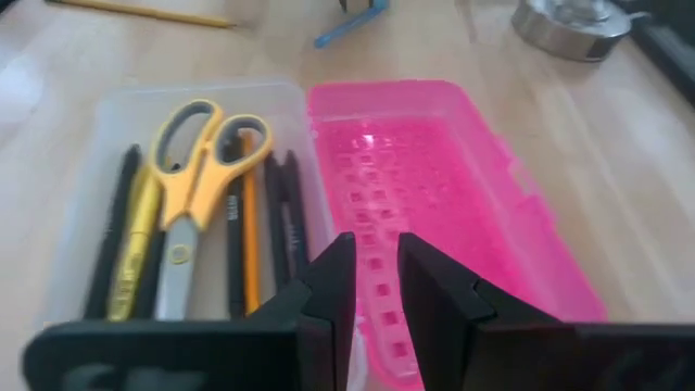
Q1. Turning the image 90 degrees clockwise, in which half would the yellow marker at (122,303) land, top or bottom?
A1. top

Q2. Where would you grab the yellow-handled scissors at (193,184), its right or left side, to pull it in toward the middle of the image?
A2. right

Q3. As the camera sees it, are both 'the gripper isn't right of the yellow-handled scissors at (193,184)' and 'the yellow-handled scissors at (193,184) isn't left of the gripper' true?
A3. no

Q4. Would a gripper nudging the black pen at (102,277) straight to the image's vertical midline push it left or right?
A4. right

